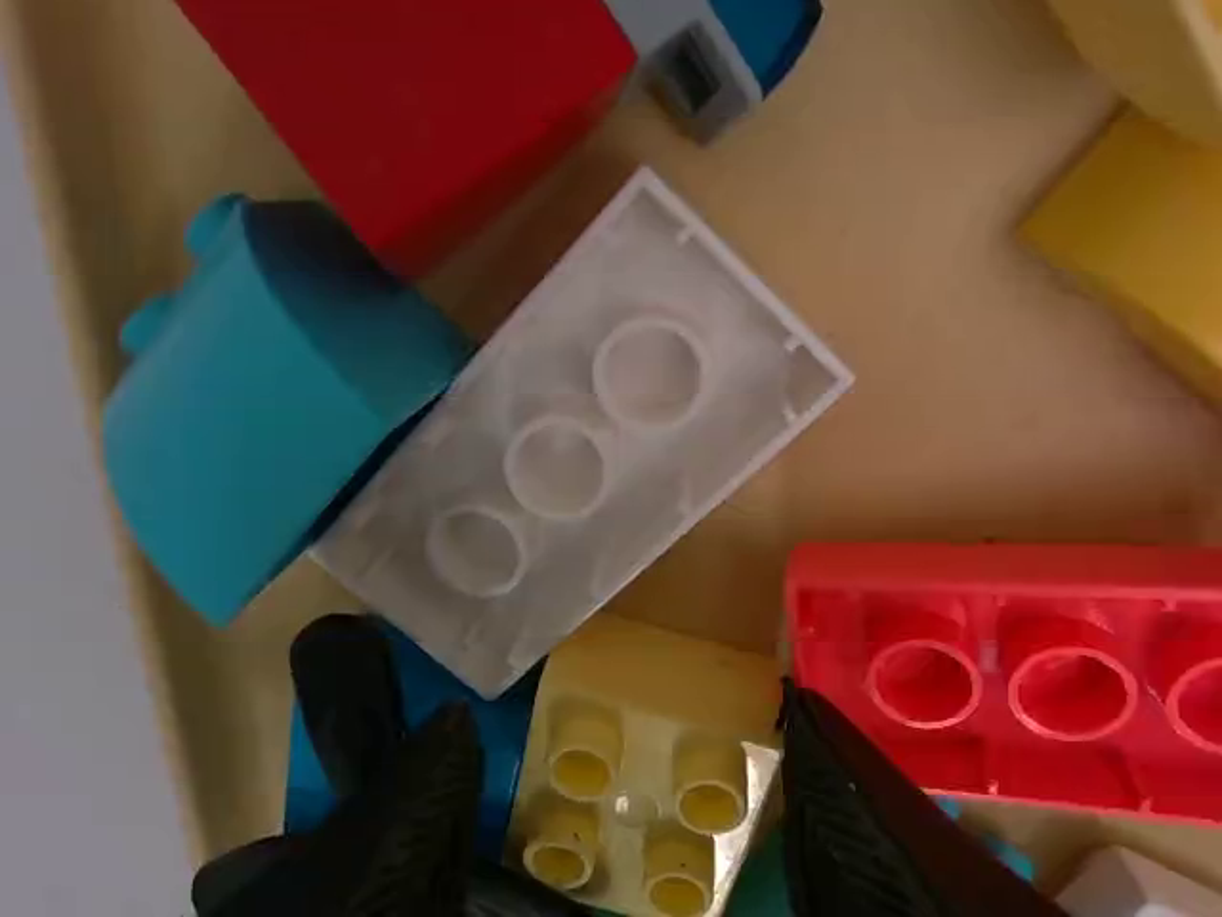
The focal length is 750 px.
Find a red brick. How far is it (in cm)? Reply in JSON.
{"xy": [1012, 669], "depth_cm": 8.8}
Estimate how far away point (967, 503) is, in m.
0.099
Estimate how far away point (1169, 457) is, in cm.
9.3
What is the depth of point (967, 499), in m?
0.098
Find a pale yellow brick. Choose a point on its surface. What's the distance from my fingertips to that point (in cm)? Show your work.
Where the fingertips would meet: at (631, 736), depth ≈ 9.5 cm
Pale yellow brick: at (650, 698), depth ≈ 9.5 cm
Forward = object depth - fingertip depth = 9.5 - 9.5 = 0.0 cm
Right of the fingertips ≈ 0.2 cm
Down from the fingertips ≈ -0.5 cm
Straight-line distance = √(forward² + right² + down²) = √(0.0² + 0.2² + (-0.5)²) = 0.5 cm
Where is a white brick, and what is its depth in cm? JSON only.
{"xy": [583, 430], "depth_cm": 8.5}
